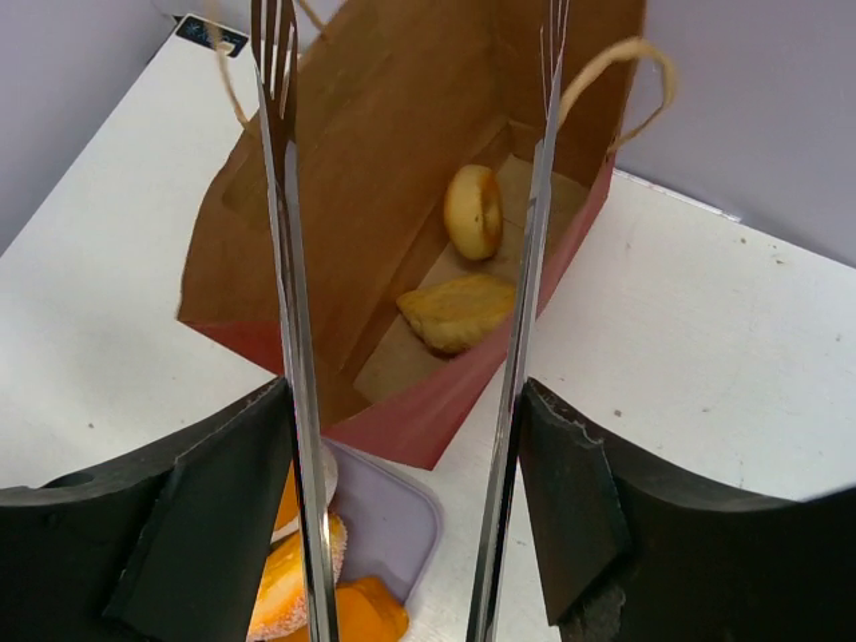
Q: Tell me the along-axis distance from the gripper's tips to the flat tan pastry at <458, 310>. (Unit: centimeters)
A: Approximately 22.1 cm
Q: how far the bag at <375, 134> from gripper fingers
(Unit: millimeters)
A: Approximately 253 mm
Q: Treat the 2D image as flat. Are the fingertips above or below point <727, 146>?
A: Below
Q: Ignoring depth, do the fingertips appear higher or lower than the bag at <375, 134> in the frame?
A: Lower
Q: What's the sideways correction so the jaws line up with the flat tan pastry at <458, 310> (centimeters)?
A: 3.1 cm to the right
